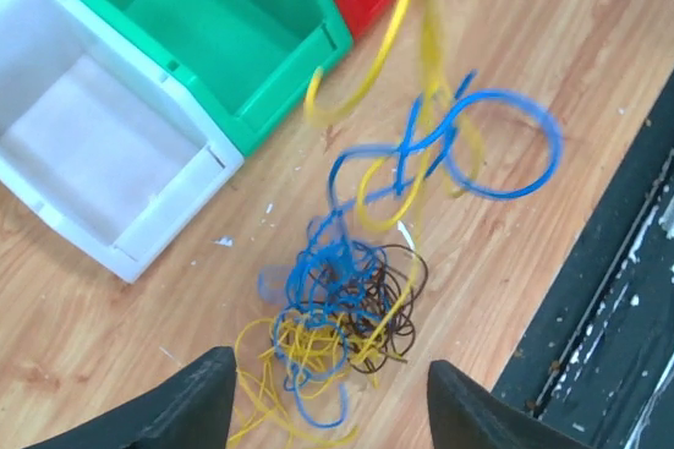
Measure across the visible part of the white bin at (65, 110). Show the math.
Real size ~ 11.8 cm
Edge pixels: (11, 190), (137, 51)
Size in the image = sqrt((137 - 11)**2 + (190 - 51)**2) = 188 px
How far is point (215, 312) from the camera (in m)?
0.392
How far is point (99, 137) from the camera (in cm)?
40.9
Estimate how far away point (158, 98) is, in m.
0.366
